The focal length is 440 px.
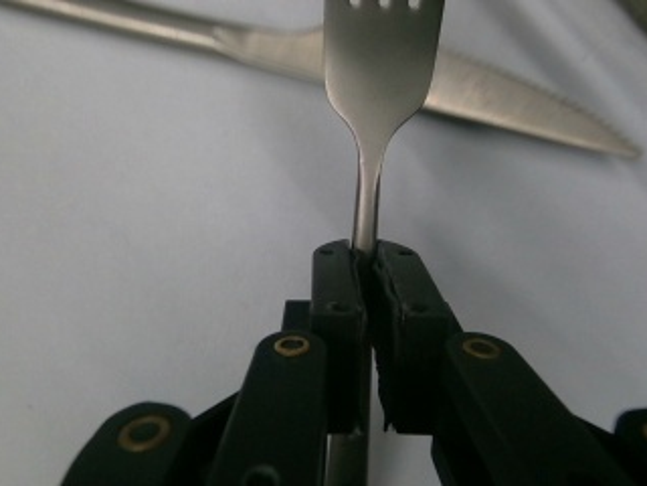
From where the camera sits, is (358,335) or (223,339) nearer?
(358,335)

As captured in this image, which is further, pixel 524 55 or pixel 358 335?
pixel 524 55

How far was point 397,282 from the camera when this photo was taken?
0.272ft

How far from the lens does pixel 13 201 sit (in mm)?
131

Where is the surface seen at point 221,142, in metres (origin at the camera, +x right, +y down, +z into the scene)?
(-0.030, -0.029, 0.127)

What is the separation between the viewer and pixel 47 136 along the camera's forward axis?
0.424ft

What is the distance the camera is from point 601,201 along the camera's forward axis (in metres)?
0.122

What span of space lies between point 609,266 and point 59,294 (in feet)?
0.528

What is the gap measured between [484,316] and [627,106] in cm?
7.0

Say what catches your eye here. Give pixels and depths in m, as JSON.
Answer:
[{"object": "metal fork", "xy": [383, 61], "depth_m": 0.082}, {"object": "table knife", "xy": [494, 96], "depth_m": 0.118}]

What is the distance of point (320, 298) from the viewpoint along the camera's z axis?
0.079m

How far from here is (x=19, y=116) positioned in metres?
0.129

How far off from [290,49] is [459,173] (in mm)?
58

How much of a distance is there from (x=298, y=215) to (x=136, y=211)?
4.8cm

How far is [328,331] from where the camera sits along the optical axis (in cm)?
7.5

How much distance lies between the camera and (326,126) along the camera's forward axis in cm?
12.5

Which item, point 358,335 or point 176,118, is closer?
point 358,335

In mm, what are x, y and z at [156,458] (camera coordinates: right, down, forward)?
(-19, 25, 50)
